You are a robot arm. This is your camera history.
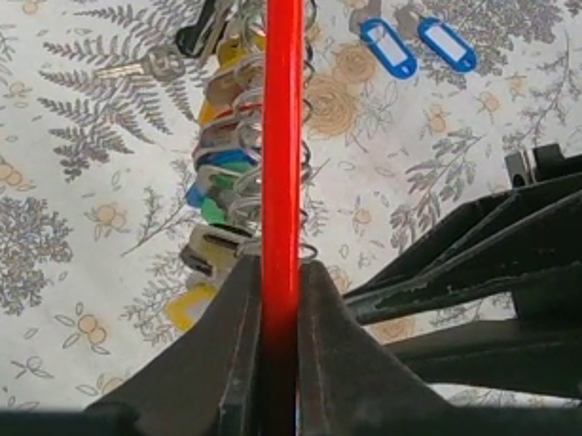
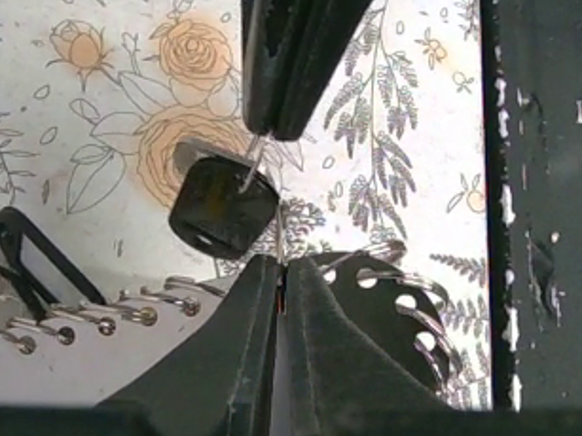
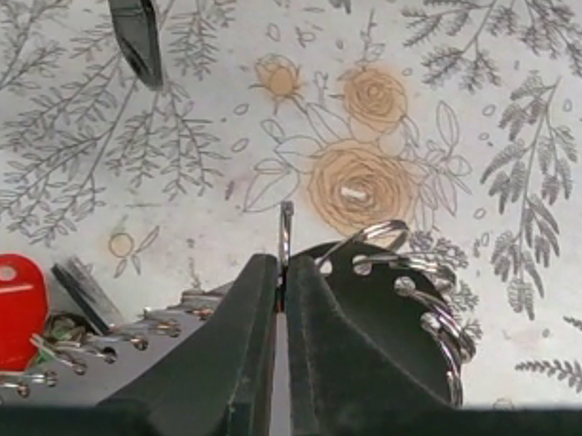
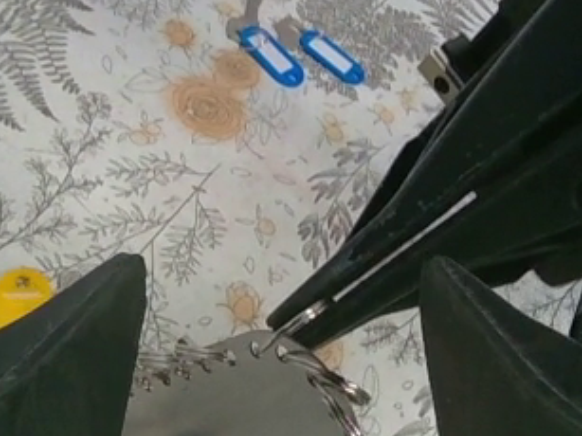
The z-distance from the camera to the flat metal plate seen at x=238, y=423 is 0.19 meters.
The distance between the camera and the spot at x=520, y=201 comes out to 0.16 meters.
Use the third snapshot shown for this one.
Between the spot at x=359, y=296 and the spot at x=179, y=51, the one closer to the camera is the spot at x=359, y=296.
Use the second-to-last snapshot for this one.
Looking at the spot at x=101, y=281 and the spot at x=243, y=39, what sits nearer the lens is the spot at x=101, y=281.
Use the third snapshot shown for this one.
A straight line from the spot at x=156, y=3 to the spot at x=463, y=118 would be 0.13 meters long.
